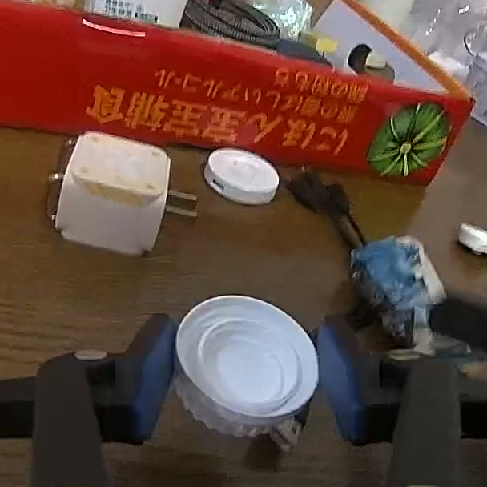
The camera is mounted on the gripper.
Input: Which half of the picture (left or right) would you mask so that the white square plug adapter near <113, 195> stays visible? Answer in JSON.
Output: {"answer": "right"}
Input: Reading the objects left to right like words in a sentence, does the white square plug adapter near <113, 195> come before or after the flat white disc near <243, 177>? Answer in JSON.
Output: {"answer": "before"}
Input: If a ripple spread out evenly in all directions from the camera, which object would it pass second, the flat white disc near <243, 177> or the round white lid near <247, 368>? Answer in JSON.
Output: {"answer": "the flat white disc"}
